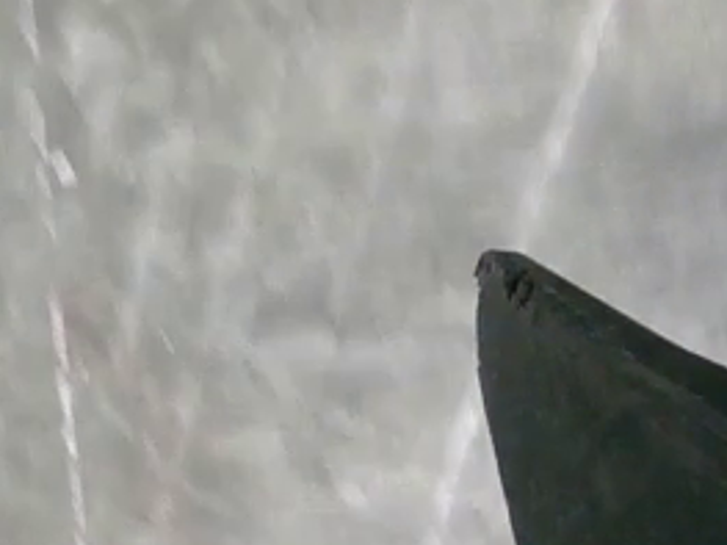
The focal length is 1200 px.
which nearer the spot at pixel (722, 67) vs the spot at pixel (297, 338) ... the spot at pixel (722, 67)
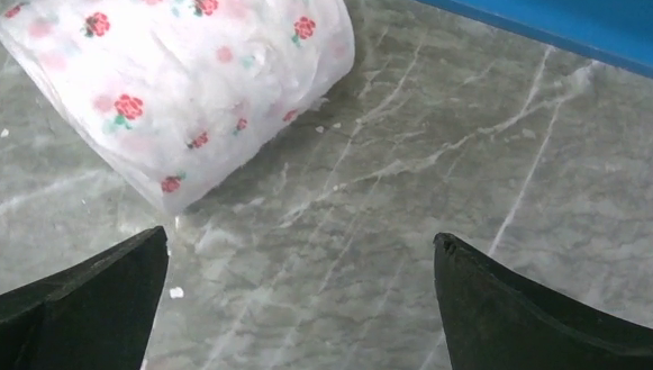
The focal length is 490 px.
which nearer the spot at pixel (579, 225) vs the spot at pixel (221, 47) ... the spot at pixel (221, 47)
